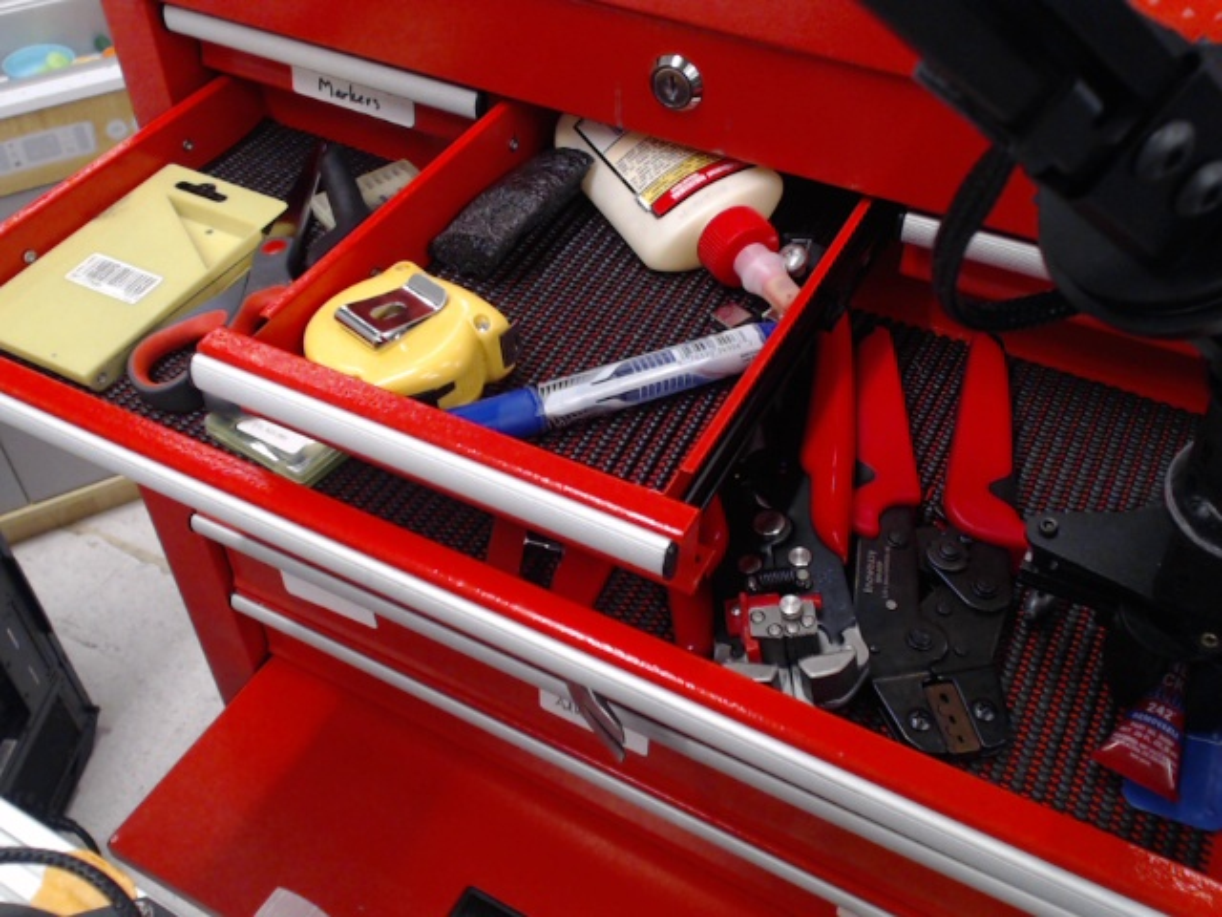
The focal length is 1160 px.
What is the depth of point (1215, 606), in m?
0.310
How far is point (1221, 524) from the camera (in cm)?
28.2
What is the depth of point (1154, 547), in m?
0.330
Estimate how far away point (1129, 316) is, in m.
0.183
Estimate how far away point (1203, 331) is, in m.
0.177
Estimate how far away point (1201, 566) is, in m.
0.300
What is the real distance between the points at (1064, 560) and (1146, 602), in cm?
3.0
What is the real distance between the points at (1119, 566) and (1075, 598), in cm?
2.5
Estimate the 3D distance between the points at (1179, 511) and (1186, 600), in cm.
4.1
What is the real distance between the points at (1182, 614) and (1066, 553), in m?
0.034
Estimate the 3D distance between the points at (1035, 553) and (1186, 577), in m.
0.048
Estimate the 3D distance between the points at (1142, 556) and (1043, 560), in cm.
2.9
